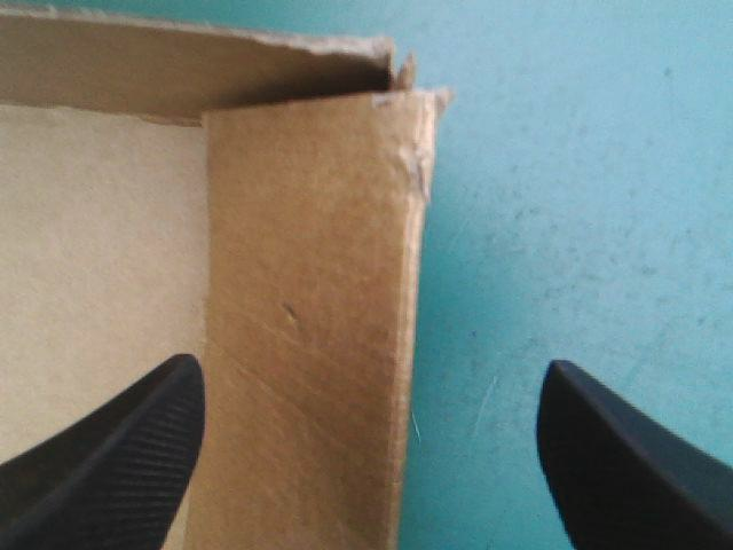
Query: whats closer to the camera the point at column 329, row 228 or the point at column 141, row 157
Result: The point at column 329, row 228
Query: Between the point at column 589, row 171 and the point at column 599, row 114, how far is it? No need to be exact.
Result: 2 cm
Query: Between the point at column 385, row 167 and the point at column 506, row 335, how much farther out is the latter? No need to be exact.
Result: 10 cm
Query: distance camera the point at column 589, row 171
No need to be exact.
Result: 21 cm
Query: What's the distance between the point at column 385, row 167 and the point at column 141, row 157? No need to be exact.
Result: 14 cm
